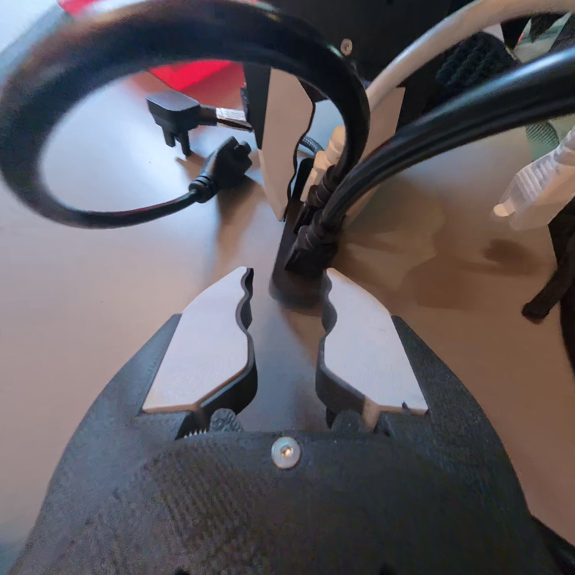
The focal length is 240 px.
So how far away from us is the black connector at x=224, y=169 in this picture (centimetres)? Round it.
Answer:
20cm
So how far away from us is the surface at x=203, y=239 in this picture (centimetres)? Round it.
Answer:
20cm
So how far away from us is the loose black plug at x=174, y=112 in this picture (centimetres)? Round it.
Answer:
19cm
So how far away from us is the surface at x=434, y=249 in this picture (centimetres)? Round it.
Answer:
20cm
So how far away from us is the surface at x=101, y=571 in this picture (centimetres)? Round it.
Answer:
4cm
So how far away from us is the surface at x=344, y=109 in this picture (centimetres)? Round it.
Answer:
7cm
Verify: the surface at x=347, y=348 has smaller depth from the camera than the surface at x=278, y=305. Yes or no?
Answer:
yes
